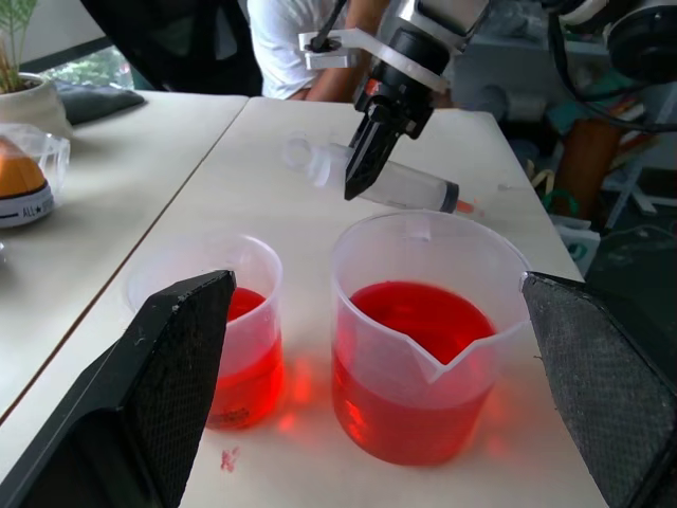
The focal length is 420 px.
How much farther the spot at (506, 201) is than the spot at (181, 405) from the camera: 14.5 in.
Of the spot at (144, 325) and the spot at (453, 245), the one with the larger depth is the spot at (453, 245).
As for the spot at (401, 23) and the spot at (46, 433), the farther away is the spot at (401, 23).
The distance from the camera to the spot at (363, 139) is 11.9 in.
